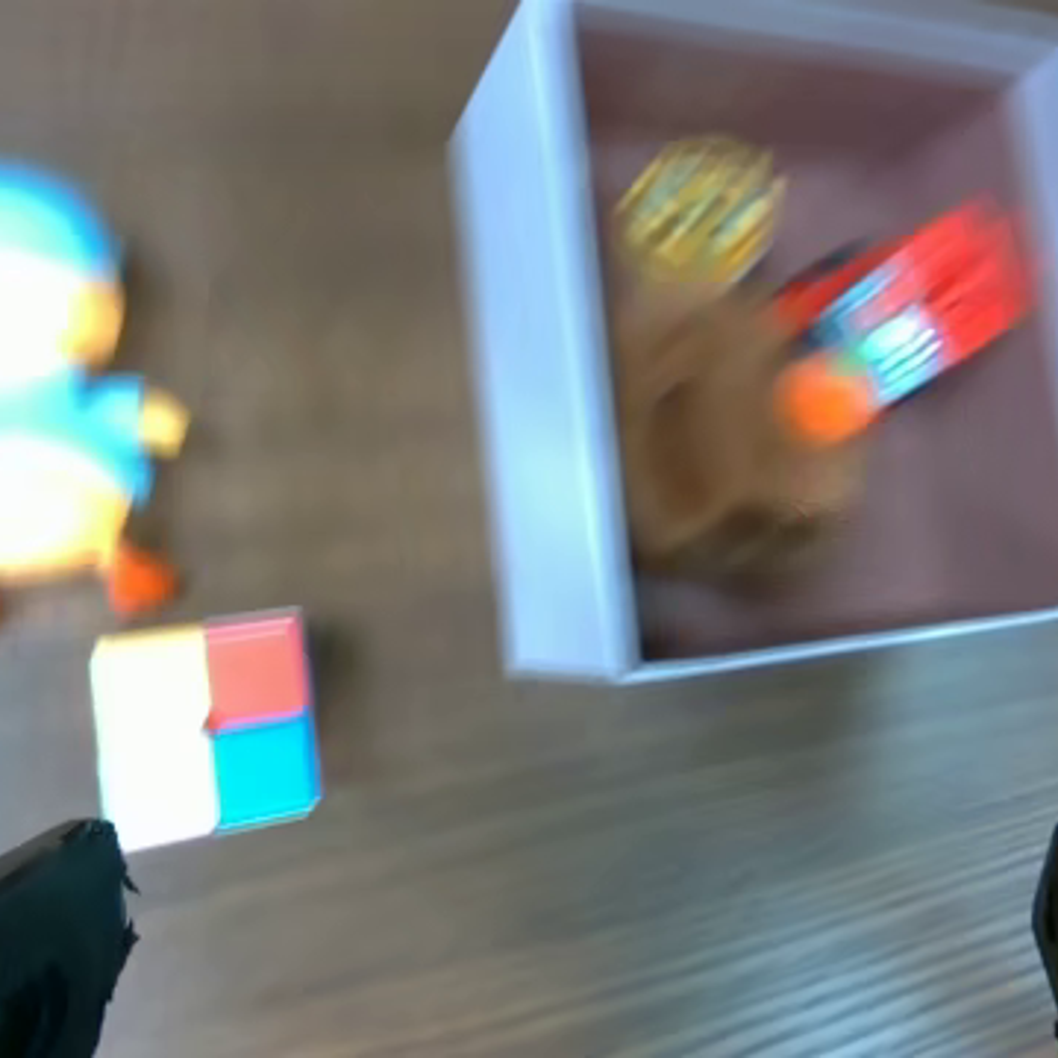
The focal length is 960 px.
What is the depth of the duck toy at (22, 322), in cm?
25.2
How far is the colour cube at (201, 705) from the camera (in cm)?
24.3
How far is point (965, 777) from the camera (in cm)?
38.8
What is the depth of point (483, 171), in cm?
30.8
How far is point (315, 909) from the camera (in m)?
0.291
